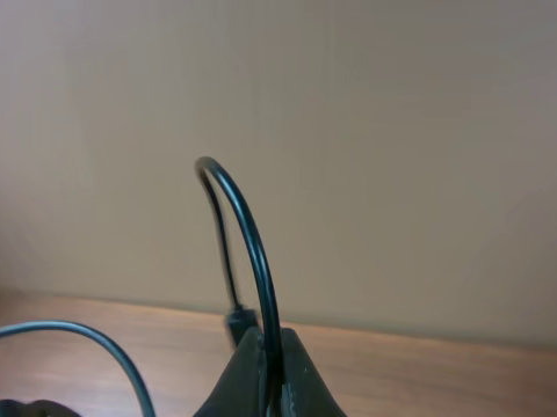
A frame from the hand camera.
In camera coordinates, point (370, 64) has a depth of 0.484 m.
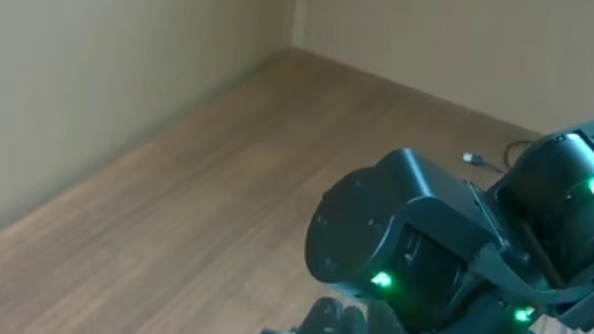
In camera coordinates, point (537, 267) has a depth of 0.265 m.
